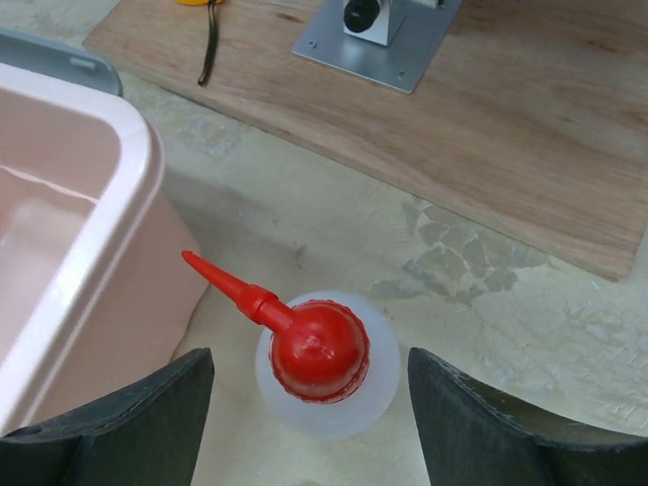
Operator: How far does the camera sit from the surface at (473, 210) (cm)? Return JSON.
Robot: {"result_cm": 28.7}
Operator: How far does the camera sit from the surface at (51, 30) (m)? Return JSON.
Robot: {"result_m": 0.391}
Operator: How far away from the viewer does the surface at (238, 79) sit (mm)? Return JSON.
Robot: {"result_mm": 337}
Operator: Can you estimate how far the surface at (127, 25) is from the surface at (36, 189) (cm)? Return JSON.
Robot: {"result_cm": 16.3}
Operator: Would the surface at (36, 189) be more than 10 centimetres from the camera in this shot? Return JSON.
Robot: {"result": true}
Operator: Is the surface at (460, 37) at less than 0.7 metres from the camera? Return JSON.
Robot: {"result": true}
